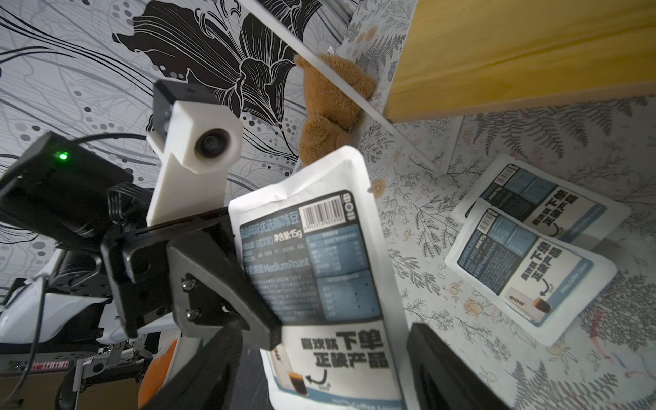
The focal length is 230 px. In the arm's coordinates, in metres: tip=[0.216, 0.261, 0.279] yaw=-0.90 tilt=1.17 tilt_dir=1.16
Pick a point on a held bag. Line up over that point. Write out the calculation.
Held bag: at (319, 265)
Spot straight below the gripper: (335, 336)
Gap right in the image ≈ 0.006 m, ignoring height (the point only appears left of the landing spot because of the viewpoint)
Gap up in the image ≈ 0.025 m
Image right, in the arm's axes = (cos(yaw), sin(yaw)) = (cos(-0.90), sin(-0.90)) = (0.622, -0.783)
Image up, in the arm's axes = (-sin(yaw), cos(yaw)) = (0.783, 0.622)
Move = gap right * image right + gap up * image up = 0.006 * (0.622, -0.783) + 0.025 * (0.783, 0.622) = (0.023, 0.011) m
Goal = tip + move = (0.216, 0.261) + (0.023, 0.011) = (0.239, 0.272) m
Distance to move = sqrt(0.023^2 + 0.011^2) = 0.025 m
Already lined up (within 0.02 m)? 0.025 >= 0.02, so no
